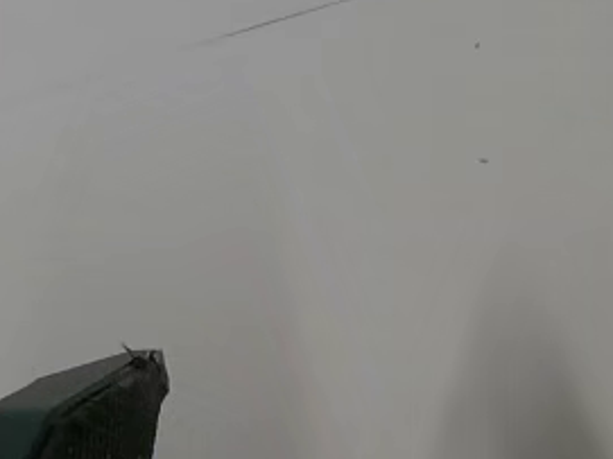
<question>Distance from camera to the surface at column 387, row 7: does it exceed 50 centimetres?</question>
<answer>no</answer>
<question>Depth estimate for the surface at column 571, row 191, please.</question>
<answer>Approximately 18.2 centimetres.</answer>
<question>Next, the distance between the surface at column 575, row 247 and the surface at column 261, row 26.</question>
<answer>approx 12.4 centimetres</answer>
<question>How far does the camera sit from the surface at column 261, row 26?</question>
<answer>The camera is 25.8 centimetres from the surface at column 261, row 26.</answer>
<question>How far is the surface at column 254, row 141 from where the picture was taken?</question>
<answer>The surface at column 254, row 141 sits about 21.7 centimetres away.</answer>
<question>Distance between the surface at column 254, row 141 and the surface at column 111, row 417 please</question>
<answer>I'd say 13.7 centimetres.</answer>
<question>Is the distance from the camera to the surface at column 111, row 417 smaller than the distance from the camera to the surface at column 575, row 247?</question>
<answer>yes</answer>
